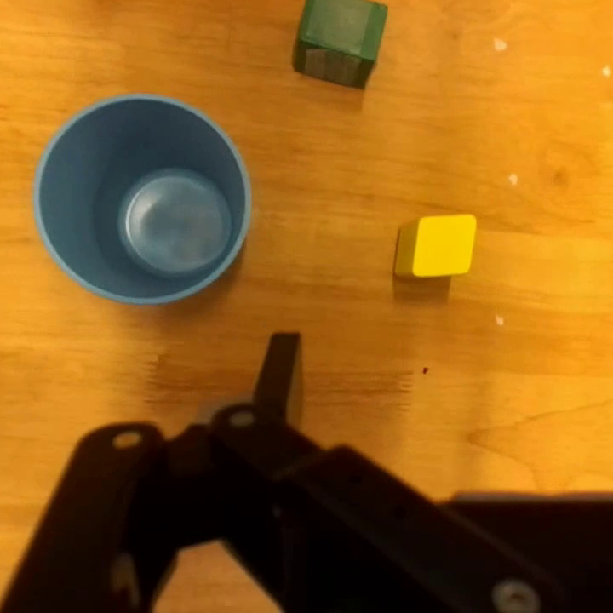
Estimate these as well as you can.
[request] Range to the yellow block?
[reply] Estimated at 30.4 cm.
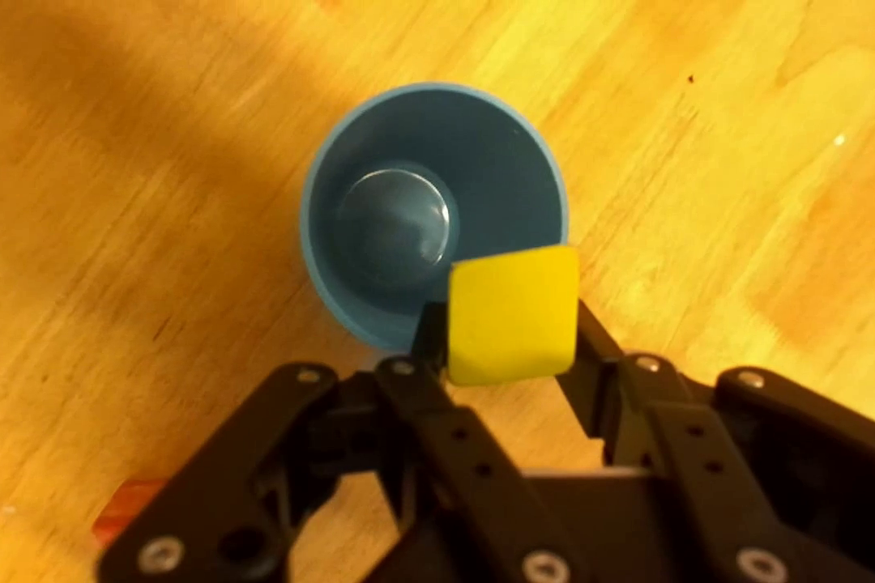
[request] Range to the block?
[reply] Estimated at 13.7 cm.
